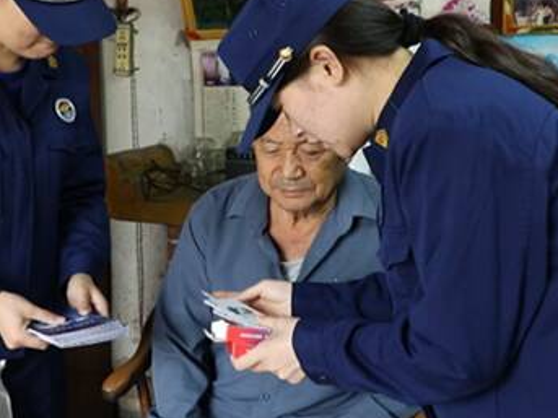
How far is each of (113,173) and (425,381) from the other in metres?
1.75

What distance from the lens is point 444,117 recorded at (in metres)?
0.97

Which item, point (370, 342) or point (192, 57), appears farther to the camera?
point (192, 57)

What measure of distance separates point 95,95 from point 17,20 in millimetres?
1335

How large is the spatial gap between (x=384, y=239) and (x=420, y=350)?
0.60 ft

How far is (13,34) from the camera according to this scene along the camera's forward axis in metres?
1.55

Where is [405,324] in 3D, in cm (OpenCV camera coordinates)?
(15, 14, 107)

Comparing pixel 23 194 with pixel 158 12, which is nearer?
pixel 23 194

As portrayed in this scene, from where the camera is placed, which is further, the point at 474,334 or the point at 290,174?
the point at 290,174

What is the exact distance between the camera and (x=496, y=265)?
37.9 inches

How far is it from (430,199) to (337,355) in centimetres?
27

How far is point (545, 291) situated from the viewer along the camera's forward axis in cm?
103

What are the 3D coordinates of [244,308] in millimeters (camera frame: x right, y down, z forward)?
(-57, 163, 1410)

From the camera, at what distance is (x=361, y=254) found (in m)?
1.85

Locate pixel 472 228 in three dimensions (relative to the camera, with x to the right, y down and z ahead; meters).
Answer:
(0.21, 0.02, 0.95)

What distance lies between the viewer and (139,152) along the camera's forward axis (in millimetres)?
2755

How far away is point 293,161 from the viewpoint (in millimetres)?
1799

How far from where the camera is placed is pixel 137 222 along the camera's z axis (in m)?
2.73

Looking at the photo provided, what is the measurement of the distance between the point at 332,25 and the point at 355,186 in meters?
0.85

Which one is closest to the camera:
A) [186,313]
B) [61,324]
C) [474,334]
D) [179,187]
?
[474,334]

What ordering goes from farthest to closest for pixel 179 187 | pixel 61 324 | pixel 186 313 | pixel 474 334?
pixel 179 187 → pixel 186 313 → pixel 61 324 → pixel 474 334

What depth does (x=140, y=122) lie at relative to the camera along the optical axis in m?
2.95

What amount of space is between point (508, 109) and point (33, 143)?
3.44 ft
